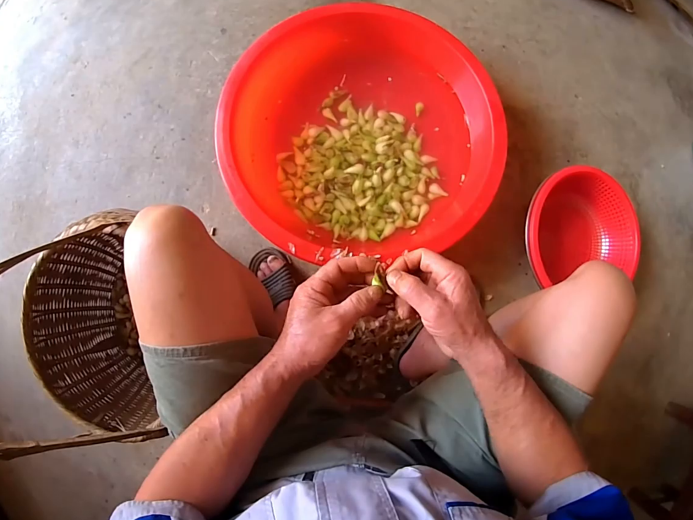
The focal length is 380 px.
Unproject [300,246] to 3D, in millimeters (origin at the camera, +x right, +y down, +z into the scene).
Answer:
(-82, -23, 664)

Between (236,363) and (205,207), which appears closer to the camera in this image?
(236,363)

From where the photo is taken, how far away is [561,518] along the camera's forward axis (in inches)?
9.20

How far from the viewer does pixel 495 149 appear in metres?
0.70

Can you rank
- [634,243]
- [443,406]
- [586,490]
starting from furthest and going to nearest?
[634,243]
[443,406]
[586,490]

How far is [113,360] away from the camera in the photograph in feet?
2.47

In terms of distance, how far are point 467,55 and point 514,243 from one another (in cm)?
45.1

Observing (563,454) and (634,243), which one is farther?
(634,243)

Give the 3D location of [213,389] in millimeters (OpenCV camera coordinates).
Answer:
(-139, 137, 362)

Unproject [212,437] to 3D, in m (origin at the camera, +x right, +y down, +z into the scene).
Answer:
(-0.131, 0.175, 0.324)

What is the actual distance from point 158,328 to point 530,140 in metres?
0.91

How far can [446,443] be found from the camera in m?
0.40

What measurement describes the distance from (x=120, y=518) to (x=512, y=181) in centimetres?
97.3

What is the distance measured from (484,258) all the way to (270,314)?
0.55 m

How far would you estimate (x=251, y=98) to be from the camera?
72.5cm

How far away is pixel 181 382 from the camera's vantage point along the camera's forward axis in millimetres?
353

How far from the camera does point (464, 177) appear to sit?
77.7cm

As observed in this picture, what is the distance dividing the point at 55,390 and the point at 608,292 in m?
0.92

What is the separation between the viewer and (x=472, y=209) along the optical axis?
27.32 inches

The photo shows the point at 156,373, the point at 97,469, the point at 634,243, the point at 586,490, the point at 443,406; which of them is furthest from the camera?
the point at 97,469

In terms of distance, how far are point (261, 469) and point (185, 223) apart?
28.5 centimetres

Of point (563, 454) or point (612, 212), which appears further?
point (612, 212)

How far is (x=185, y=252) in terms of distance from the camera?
0.37m
